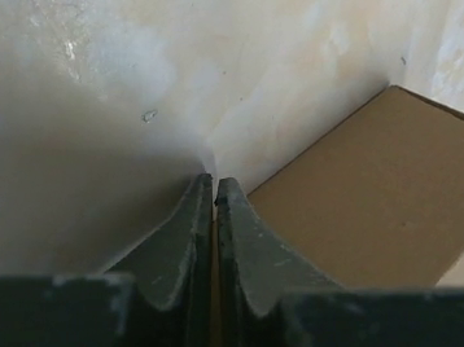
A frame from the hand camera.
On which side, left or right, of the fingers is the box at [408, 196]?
right

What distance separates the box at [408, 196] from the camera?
approx. 15.5 centimeters

